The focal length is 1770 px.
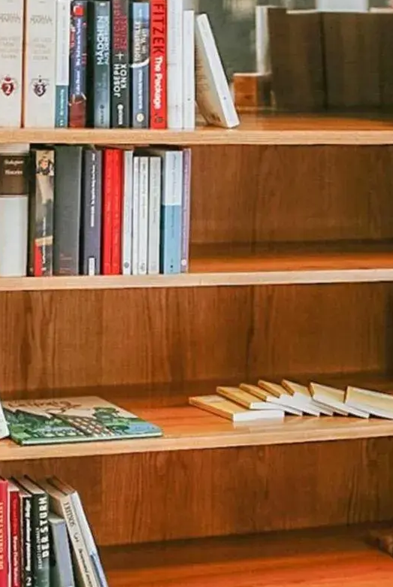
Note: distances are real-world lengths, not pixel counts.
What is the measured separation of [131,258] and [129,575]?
595 mm

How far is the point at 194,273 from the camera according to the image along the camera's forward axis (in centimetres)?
281

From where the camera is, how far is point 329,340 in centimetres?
327

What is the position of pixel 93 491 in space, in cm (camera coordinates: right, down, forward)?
(-18, 35, 316)

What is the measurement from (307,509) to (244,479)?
0.15 metres

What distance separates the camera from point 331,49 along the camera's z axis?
10.3 feet

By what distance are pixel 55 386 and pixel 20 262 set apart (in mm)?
429

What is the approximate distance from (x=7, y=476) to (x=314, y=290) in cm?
68

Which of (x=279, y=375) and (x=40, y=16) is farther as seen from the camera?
(x=279, y=375)

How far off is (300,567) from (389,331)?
0.50 meters

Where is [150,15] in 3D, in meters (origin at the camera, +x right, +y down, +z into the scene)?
(-0.07, -0.42, 2.74)

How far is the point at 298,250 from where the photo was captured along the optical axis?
3.12 meters

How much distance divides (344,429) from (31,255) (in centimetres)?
59

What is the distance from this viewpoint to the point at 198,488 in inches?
127

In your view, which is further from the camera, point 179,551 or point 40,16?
point 179,551

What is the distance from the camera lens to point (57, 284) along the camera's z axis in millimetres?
2718

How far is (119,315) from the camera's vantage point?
10.3ft

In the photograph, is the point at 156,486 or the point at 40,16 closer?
the point at 40,16

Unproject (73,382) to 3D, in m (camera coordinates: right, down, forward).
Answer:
(-0.22, 0.16, 3.11)

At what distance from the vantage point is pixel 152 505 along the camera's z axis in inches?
126

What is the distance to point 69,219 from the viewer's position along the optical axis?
2746 mm
